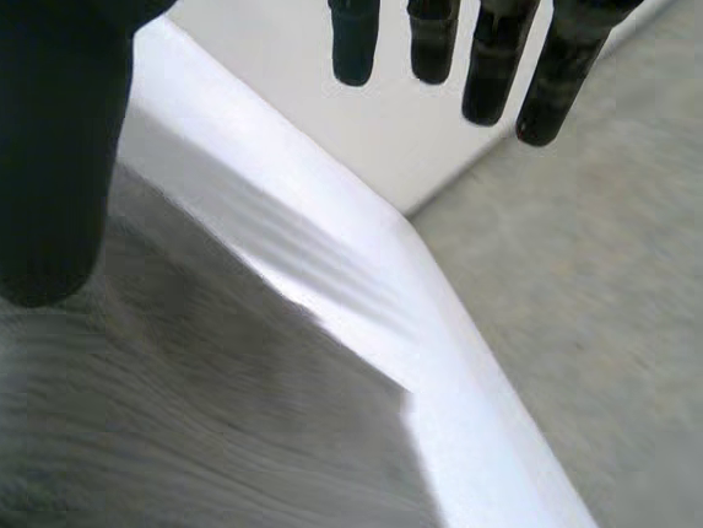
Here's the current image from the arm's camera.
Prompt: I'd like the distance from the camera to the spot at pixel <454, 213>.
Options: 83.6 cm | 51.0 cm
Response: 83.6 cm

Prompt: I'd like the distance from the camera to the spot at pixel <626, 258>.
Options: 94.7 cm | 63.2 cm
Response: 63.2 cm

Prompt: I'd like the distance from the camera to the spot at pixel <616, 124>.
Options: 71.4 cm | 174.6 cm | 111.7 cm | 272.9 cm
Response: 71.4 cm

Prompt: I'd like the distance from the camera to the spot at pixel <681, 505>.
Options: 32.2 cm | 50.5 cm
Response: 50.5 cm

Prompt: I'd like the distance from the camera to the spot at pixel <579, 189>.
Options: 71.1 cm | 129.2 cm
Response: 71.1 cm

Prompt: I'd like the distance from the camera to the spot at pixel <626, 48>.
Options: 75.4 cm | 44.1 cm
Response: 75.4 cm

